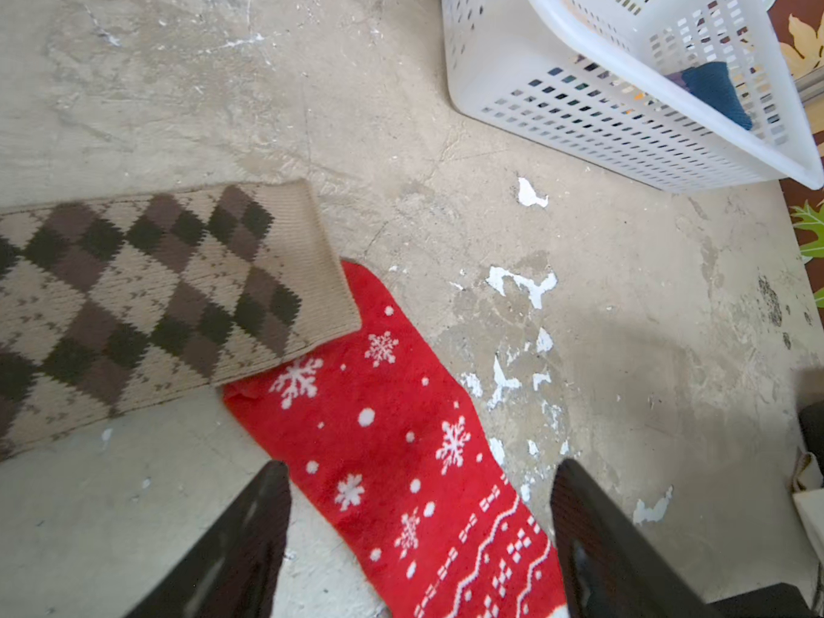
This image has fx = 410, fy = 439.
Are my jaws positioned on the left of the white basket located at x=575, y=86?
Yep
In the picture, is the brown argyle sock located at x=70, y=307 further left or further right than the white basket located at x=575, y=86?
Left
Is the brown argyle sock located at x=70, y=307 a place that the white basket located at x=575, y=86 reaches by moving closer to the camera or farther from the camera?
Closer
